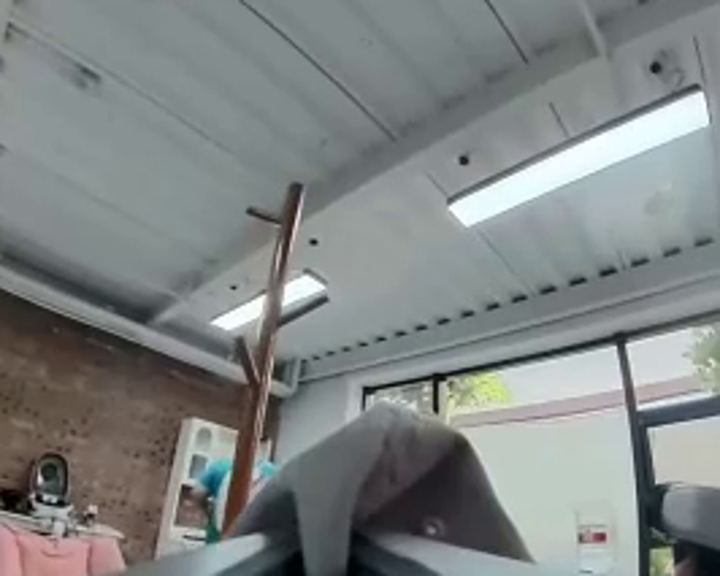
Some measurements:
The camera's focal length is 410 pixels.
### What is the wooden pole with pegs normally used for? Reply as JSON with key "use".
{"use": "hanging coats, hats or bags"}

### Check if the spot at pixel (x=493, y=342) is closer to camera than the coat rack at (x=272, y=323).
No

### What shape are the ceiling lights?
Long, thin rectangles

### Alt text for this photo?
A low, upward-tilted view of a room with a pale ceiling, a brick wall, large windows and a wooden pole with pegs.

